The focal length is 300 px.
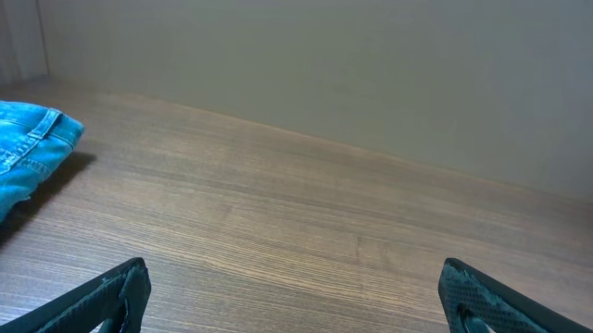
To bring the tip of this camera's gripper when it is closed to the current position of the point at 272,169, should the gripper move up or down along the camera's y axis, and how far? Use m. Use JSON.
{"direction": "up", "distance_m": 0.030}

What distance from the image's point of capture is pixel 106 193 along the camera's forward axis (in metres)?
0.348

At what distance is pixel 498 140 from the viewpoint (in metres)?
0.589

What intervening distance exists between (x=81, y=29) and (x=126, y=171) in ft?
1.219

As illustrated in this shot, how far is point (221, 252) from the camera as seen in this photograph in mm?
312

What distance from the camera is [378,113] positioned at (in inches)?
22.95

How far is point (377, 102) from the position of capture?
1.877 ft

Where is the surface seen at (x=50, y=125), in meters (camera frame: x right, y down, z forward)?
(-0.289, -0.049, 0.349)

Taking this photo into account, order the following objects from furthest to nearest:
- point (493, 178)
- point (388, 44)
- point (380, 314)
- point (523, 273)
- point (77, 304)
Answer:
1. point (493, 178)
2. point (388, 44)
3. point (523, 273)
4. point (380, 314)
5. point (77, 304)

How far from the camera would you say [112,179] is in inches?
14.62

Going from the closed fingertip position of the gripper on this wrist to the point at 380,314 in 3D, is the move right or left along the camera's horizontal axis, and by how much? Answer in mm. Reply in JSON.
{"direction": "right", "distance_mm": 82}

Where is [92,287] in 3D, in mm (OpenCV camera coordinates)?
(-50, 29, 72)

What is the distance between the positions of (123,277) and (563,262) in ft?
1.874

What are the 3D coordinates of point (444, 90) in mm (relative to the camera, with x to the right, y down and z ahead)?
(269, -141, 548)

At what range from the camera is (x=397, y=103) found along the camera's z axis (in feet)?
1.868

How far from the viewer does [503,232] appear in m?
0.466

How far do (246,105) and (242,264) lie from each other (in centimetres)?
37.2

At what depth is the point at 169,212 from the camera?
1.131 ft

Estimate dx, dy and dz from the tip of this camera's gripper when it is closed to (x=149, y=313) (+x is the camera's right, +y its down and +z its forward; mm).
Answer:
(-119, 85, 148)

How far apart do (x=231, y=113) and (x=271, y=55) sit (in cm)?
14.4

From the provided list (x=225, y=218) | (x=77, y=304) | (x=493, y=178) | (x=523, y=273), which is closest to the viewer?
(x=77, y=304)

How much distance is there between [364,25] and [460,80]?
20.2 cm

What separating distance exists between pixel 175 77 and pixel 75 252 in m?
0.407

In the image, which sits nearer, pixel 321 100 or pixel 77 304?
pixel 77 304

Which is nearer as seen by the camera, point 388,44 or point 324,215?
point 324,215

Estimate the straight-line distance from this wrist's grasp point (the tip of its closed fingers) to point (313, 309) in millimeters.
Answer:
210

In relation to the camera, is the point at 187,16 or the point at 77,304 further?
the point at 187,16
